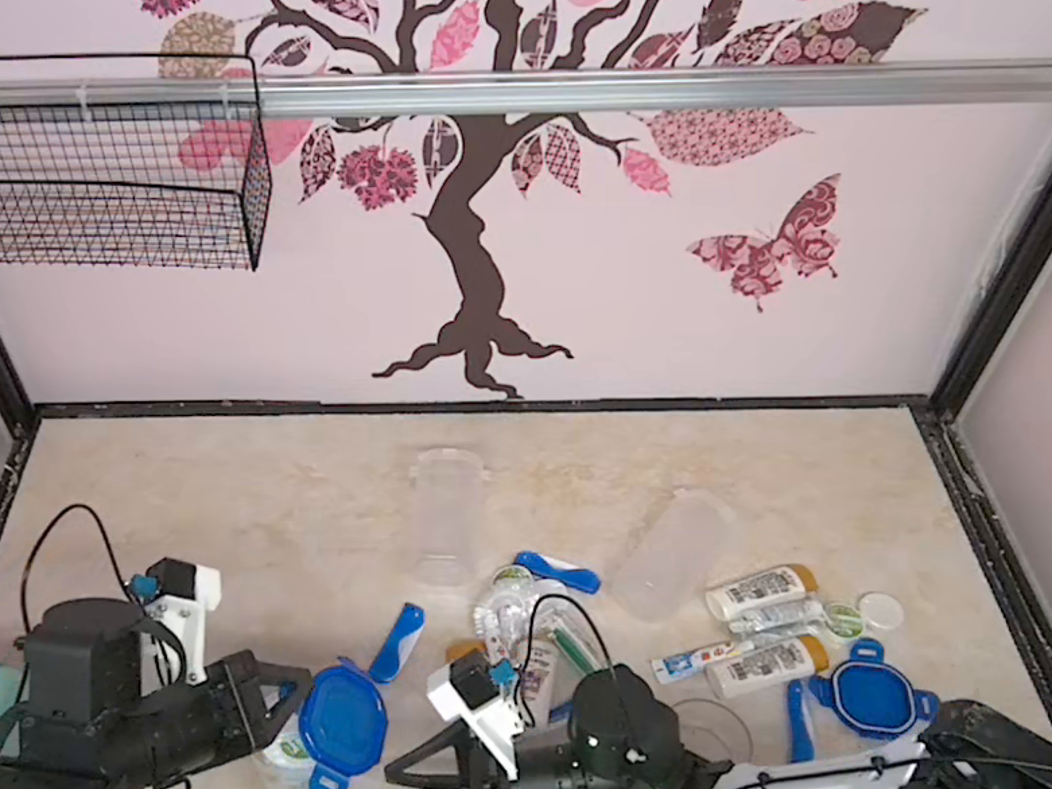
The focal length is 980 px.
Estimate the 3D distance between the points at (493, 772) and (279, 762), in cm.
19.0
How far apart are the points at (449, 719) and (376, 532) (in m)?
0.440
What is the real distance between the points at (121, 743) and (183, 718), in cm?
4.7
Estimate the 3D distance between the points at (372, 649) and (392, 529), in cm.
16.4
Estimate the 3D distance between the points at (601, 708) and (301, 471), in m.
0.606
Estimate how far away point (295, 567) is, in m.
1.097
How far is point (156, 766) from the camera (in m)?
0.618
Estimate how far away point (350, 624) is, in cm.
104.3
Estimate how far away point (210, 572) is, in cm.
71.0
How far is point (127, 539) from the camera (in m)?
1.108
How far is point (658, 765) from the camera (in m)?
0.666
